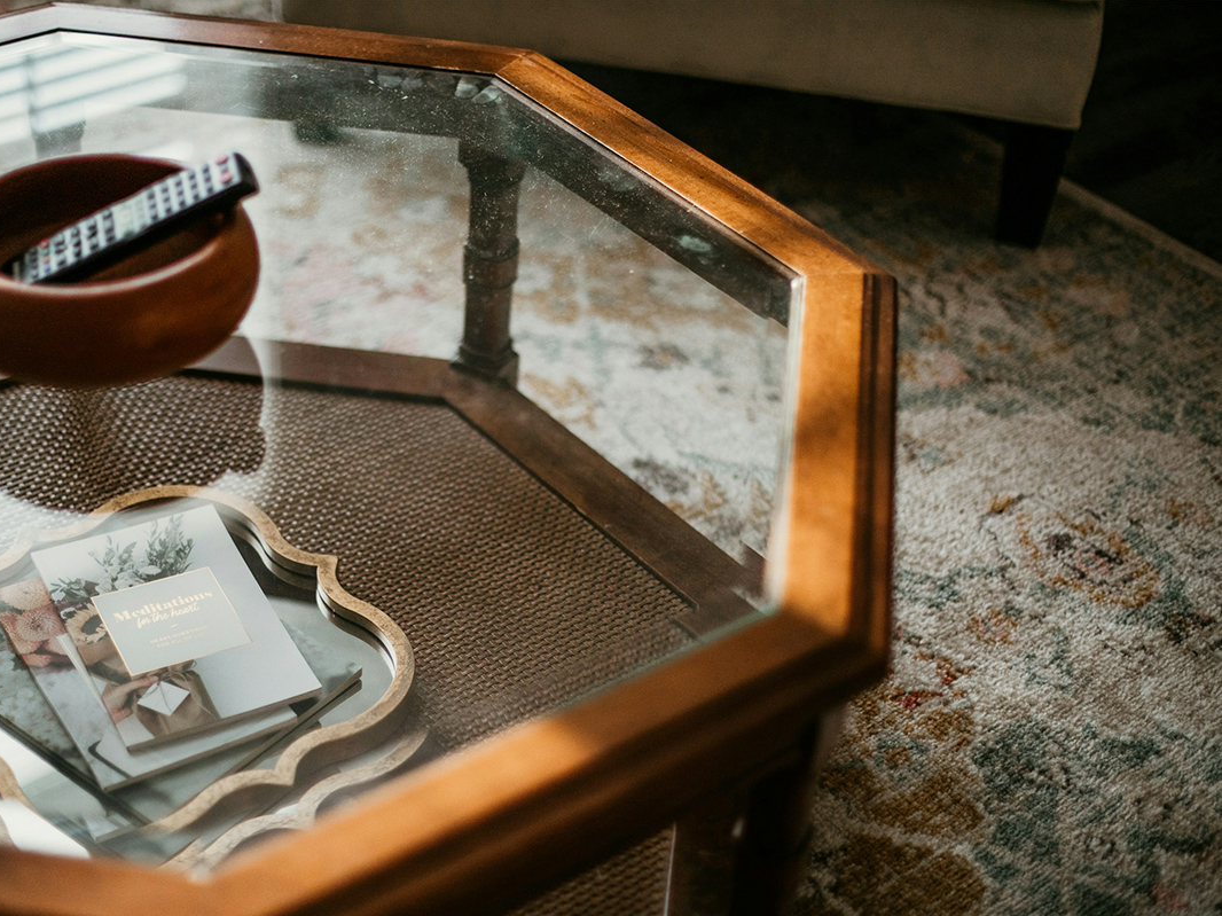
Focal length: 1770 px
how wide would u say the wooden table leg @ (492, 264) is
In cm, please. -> 4.9
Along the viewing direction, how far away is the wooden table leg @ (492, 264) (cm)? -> 165.5
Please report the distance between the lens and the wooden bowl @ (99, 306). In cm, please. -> 125.3
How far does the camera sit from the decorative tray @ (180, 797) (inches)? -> 48.3
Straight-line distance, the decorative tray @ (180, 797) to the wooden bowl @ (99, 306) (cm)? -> 34.9
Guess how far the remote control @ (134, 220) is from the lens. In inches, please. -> 51.2
